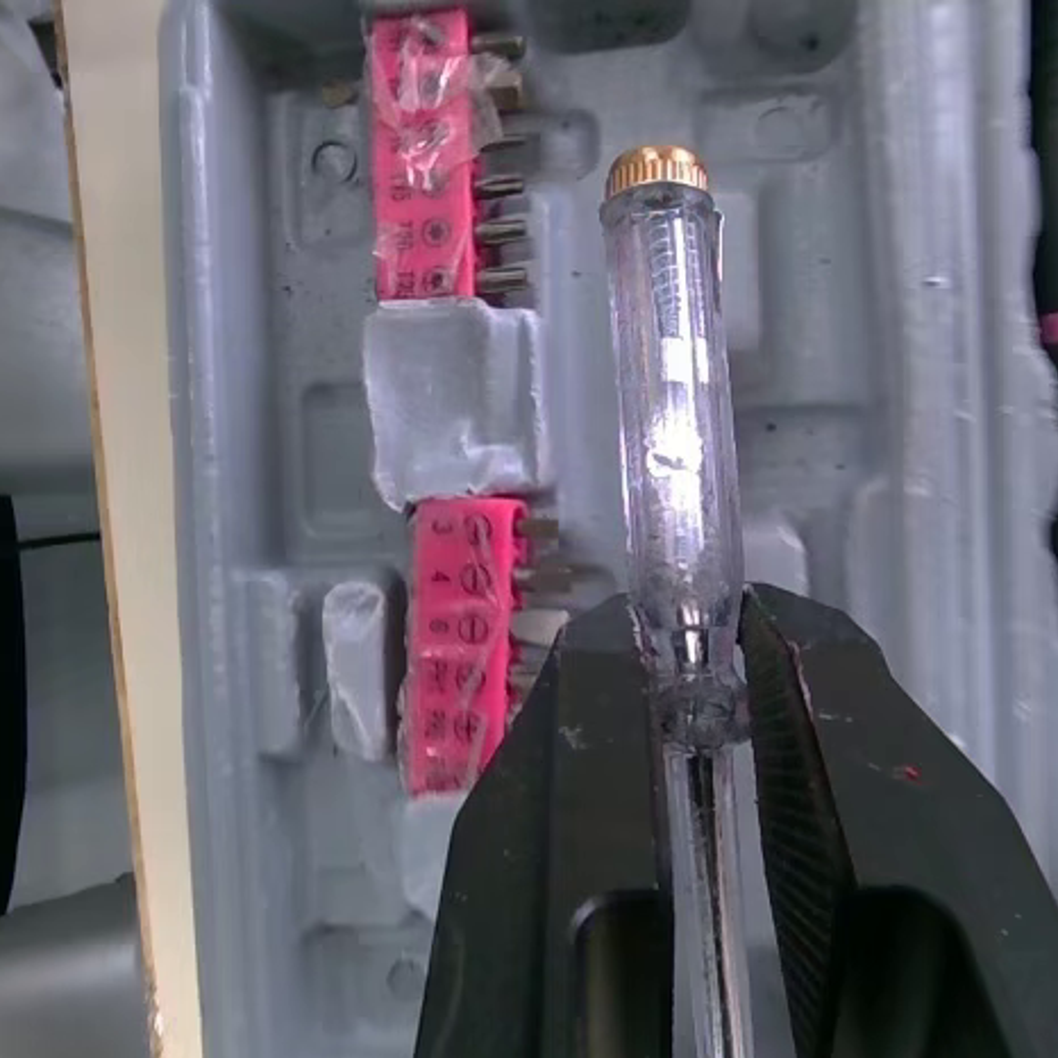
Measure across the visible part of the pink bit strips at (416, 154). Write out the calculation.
True size ≈ 1.6 cm
Endpoints: (374, 156), (474, 152)
Apparent size = √((474 - 374)² + (156 - 152)²) = 100 px
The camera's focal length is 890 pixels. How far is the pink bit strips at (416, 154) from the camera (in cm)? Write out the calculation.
Distance = focal length × true size / apparent size = 890 × 1.6 / 100 = 14.2 cm
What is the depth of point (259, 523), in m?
0.147
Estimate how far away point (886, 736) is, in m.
0.068
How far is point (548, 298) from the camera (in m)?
0.146
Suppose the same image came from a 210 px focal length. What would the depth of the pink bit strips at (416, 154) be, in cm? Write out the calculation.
Distance = focal length × true size / apparent size = 210 × 1.6 / 100 = 3.4 cm
